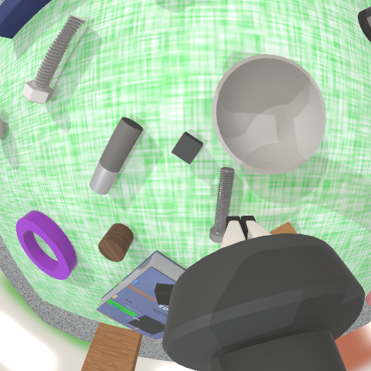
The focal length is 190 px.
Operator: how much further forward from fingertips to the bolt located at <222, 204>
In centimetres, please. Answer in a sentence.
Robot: The axial distance from the jaws to the bolt located at <222, 204> is 2.8 cm.
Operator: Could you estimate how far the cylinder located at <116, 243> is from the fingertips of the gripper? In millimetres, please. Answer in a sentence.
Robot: From the end effector fingertips to the cylinder located at <116, 243> it is 115 mm.
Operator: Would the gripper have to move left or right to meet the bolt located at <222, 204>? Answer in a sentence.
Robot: Aligning the TCP with the bolt located at <222, 204> requires a shift to the left.
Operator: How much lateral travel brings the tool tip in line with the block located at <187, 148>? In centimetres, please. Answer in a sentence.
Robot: The left/right gap between the gripper fingers and the block located at <187, 148> measures 3.9 cm to the left.
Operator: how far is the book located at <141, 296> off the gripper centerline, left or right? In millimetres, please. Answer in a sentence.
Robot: The sideways correction needed to align the end effector with the book located at <141, 296> is 104 mm to the left.
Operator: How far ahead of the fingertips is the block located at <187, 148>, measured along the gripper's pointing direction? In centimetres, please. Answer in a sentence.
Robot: Projected onto the approach axis, the distance from the fingertips to the block located at <187, 148> comes to 2.2 cm.
